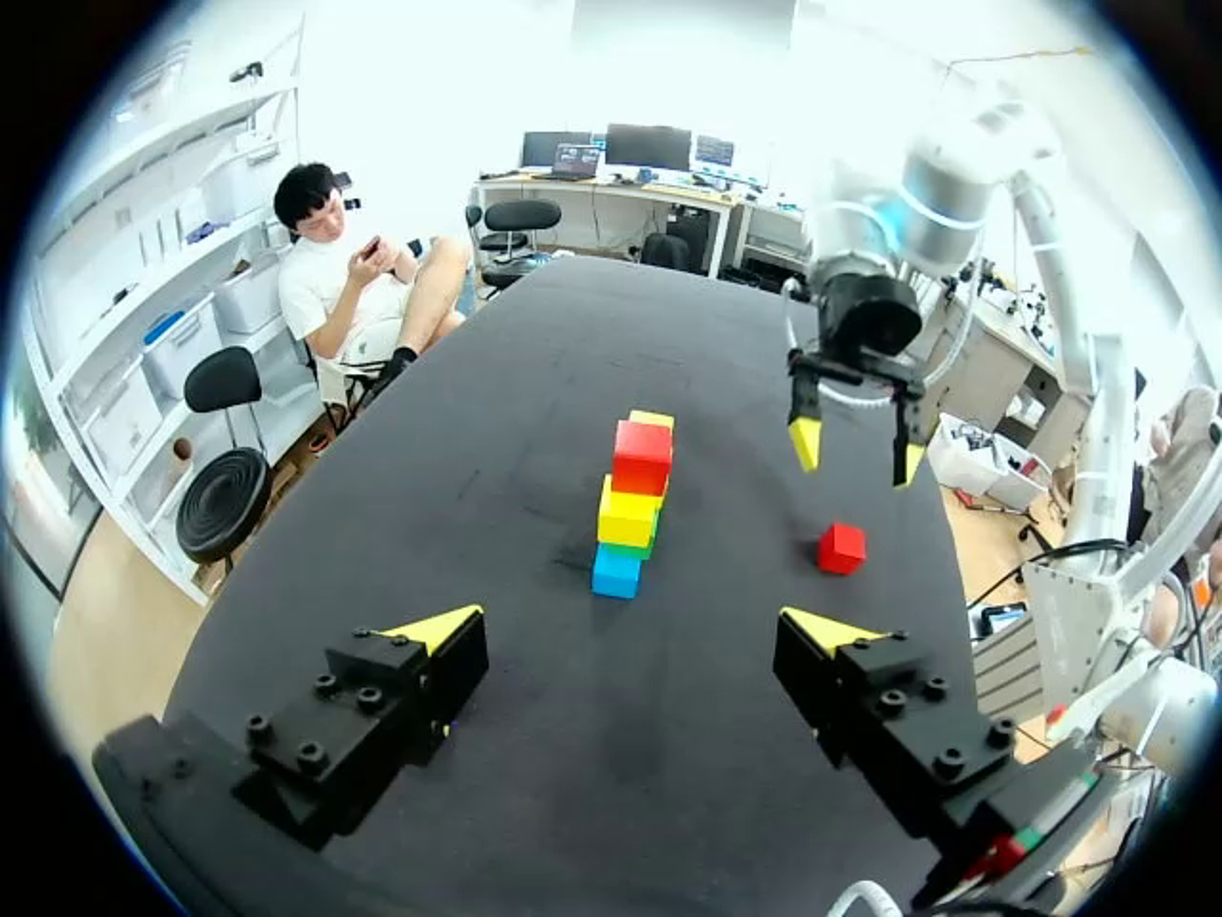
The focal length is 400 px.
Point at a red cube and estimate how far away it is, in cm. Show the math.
Pixel: (642, 444)
Edge pixels: (638, 492), (646, 425)
Span in the image = sqrt((646 - 638)^2 + (492 - 425)^2) = 67 px
True span ≈ 3.7 cm
Distance = focal length * true span / span in the image = 400 * 3.7 / 67 = 22.1 cm
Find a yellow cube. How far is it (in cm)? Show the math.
Pixel: (625, 514)
Edge pixels: (601, 507), (654, 520)
Span in the image = sqrt((654 - 601)^2 + (520 - 507)^2) = 55 px
True span ≈ 3.1 cm
Distance = focal length * true span / span in the image = 400 * 3.1 / 55 = 22.5 cm
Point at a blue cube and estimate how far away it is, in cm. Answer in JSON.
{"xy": [617, 572], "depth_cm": 26.0}
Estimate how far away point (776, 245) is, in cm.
234.2
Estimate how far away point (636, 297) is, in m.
0.636
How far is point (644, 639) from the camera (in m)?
0.260
